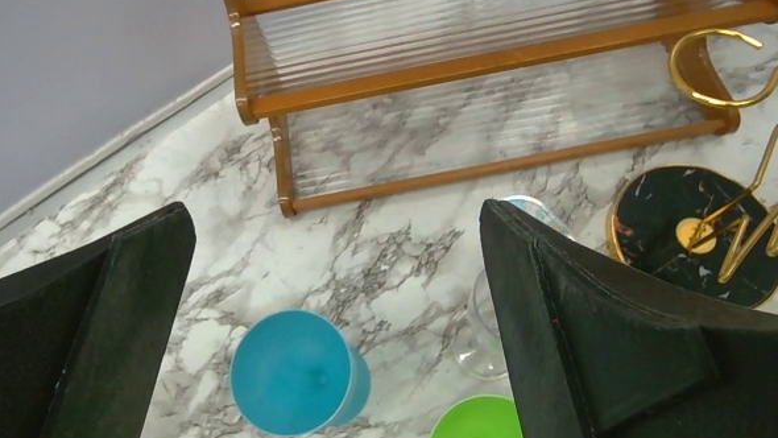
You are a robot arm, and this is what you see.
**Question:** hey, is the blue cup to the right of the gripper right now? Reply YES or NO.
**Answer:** NO

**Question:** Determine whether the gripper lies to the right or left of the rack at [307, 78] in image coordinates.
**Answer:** right

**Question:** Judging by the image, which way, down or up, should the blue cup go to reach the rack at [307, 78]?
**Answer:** up

